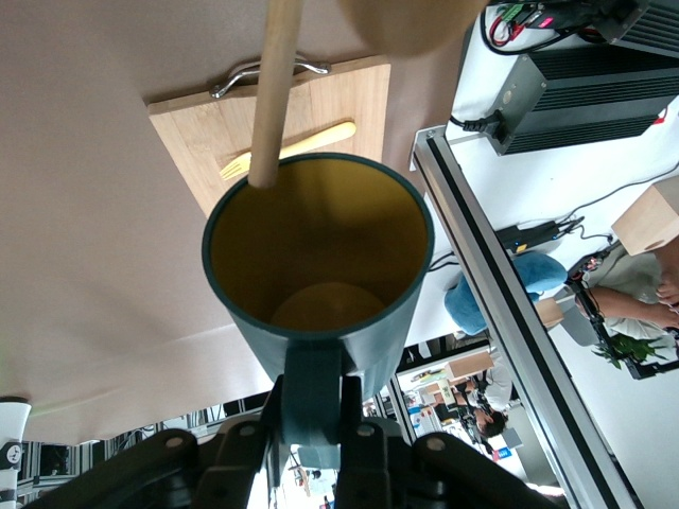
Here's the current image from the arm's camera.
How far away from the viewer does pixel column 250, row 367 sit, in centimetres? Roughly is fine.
126cm
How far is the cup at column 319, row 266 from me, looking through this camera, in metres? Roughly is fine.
0.21m
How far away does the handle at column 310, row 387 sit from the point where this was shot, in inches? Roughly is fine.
5in
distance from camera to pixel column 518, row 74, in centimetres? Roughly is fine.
49cm
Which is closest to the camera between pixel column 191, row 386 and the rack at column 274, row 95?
The rack at column 274, row 95
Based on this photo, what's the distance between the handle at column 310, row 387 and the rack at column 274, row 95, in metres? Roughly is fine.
0.09m
